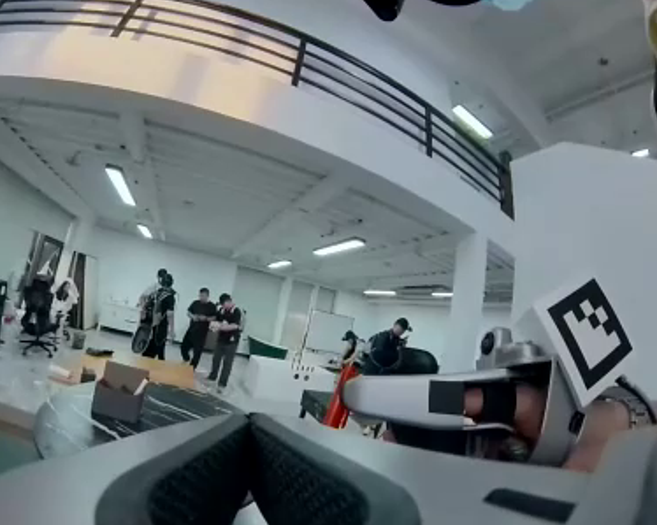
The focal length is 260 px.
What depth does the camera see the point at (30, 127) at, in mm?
approximately 1677 mm
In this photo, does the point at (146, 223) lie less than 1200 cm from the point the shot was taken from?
yes
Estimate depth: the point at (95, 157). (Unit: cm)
approximately 251.2 cm
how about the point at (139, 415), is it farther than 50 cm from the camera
yes
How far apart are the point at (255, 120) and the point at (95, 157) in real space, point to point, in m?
approximately 2.618 m
